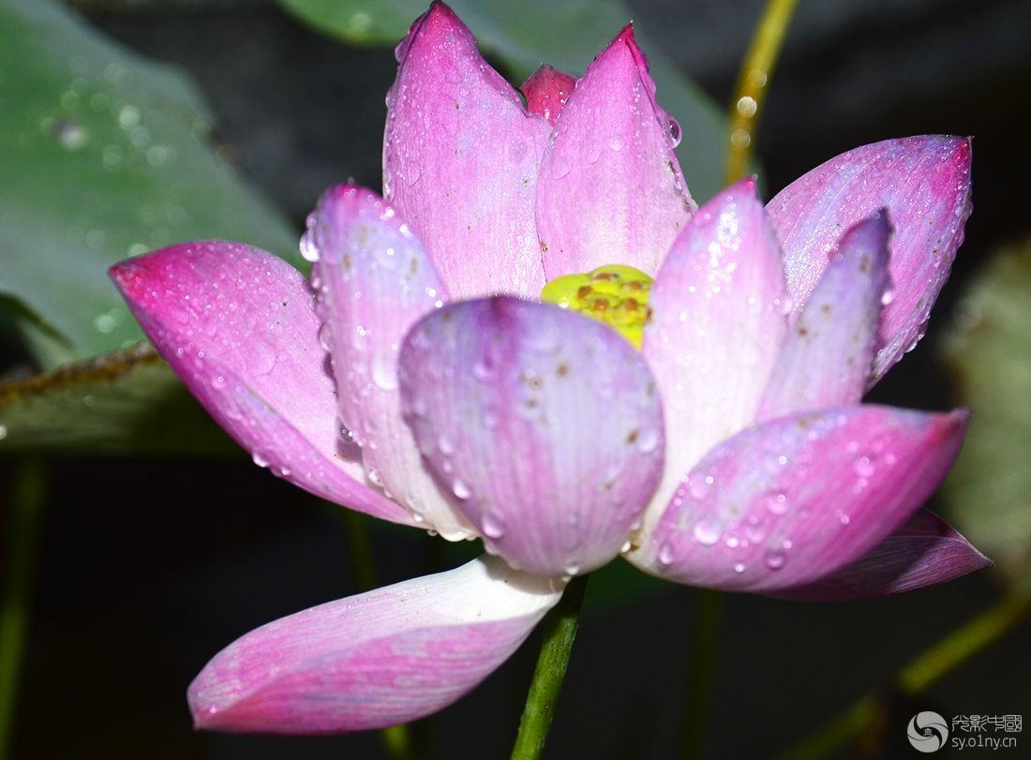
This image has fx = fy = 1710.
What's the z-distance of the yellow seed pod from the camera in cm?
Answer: roughly 45.0cm
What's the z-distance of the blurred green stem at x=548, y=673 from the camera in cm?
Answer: roughly 42.2cm
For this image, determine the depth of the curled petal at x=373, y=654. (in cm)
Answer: roughly 39.6cm
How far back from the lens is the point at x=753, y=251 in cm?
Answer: roughly 41.0cm
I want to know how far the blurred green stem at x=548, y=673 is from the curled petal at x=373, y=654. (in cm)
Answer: roughly 4.9cm
